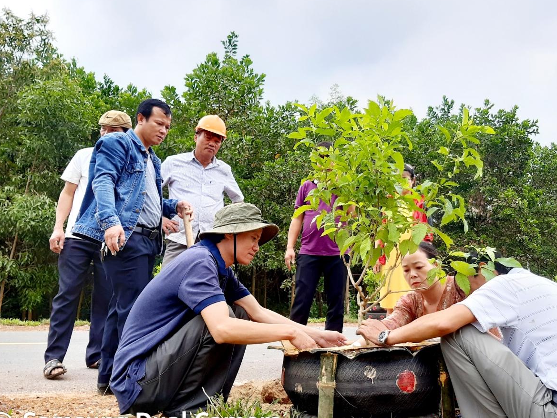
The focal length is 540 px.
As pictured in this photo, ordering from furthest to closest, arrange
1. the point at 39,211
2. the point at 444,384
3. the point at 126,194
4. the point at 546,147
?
the point at 546,147 > the point at 39,211 > the point at 126,194 > the point at 444,384

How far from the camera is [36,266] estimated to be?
15.4 metres

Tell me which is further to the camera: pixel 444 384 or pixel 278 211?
pixel 278 211

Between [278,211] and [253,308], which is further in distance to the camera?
[278,211]

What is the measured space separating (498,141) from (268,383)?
1788cm

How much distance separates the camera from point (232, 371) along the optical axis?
9.39 feet

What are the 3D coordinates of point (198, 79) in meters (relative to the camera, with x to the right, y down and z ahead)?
(-2.27, -3.69, 15.64)

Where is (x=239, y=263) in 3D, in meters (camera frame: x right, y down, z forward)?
(-0.22, 0.31, 3.14)

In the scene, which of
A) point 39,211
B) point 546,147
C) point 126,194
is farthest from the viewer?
point 546,147

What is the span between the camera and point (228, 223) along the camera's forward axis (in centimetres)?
291

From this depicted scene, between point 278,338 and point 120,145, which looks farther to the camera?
point 120,145

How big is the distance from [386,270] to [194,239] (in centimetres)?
182

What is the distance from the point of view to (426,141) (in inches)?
768

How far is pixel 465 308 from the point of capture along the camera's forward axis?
237 cm

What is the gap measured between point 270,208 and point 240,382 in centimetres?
1061

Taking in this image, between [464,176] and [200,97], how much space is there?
1047cm

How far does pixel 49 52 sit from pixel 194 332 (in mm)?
15671

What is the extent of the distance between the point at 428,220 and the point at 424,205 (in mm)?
1462

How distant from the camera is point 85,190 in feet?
15.5

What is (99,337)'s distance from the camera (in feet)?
16.8

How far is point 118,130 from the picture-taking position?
4807 millimetres

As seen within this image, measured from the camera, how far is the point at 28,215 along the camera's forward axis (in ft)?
45.9

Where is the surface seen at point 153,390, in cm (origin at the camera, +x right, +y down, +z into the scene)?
(-60, 87, 264)
